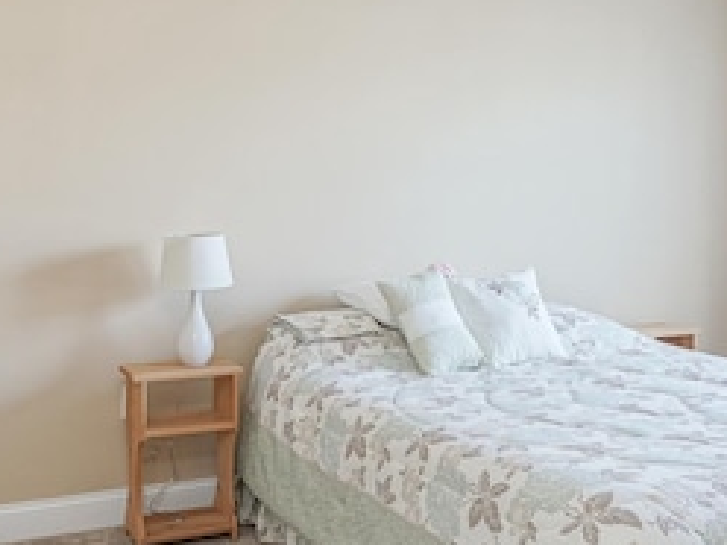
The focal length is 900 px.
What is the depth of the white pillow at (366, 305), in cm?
358.0
